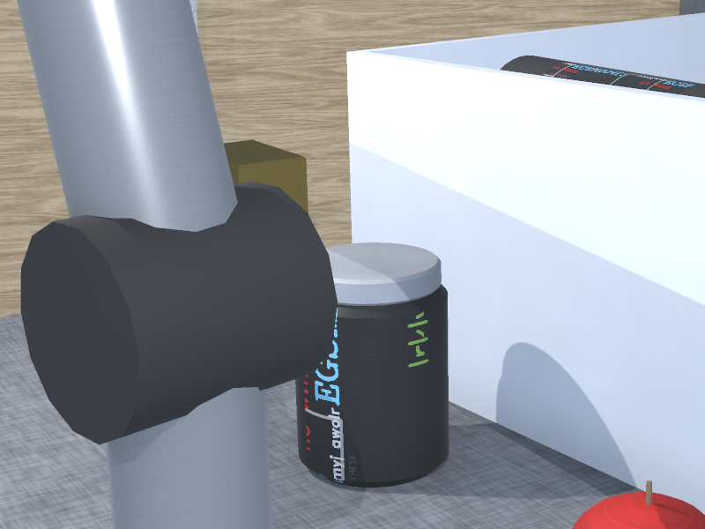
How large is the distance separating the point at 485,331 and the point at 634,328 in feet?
0.421

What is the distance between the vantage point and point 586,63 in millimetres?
1007

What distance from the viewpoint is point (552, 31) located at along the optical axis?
38.58 inches

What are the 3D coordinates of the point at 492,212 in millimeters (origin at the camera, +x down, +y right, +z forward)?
(-31, 84, 794)

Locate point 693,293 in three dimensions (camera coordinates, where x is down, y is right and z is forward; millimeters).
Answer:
(15, 175, 674)

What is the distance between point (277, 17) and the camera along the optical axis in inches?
139.17

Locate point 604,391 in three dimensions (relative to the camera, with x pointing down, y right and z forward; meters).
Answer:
(0.071, 0.142, 0.740)

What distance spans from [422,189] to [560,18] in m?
2.897

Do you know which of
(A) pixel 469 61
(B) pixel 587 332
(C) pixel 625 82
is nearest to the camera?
(B) pixel 587 332

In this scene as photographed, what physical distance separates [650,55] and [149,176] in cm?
69.0

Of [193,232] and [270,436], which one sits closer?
[193,232]

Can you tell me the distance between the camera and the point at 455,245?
830 millimetres

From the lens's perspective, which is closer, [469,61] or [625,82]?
[625,82]

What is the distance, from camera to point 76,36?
0.441 metres

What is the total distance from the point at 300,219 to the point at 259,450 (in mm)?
85

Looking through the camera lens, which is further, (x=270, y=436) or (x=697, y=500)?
(x=270, y=436)

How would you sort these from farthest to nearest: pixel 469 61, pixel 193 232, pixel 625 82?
pixel 469 61 > pixel 625 82 > pixel 193 232

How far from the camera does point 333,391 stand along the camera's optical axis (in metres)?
0.726

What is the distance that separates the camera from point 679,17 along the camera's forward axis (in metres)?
1.056

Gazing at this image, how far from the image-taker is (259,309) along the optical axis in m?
0.450

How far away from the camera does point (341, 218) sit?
370.6 centimetres

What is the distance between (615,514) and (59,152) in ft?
0.910

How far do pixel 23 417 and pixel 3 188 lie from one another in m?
2.829
